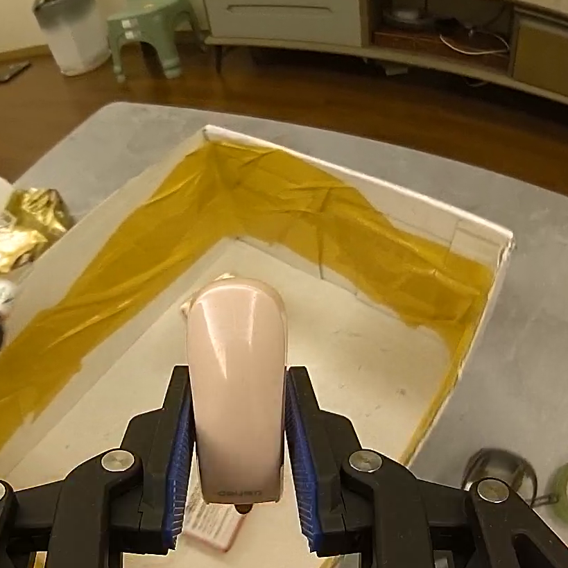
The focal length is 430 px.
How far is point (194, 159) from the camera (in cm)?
30.4
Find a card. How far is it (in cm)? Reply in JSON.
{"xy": [215, 527], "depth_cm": 21.9}
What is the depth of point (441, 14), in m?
1.239
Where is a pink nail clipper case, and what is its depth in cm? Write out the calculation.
Position in the image: (236, 390)
Edge pixels: (192, 394), (284, 389)
Span in the image = √((284 − 192)² + (394 − 389)²) = 92 px
Physical span ≈ 2.1 cm
Depth = focal length × physical span ÷ span in the image = 430 × 2.1 ÷ 92 = 9.8 cm
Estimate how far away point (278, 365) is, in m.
0.096
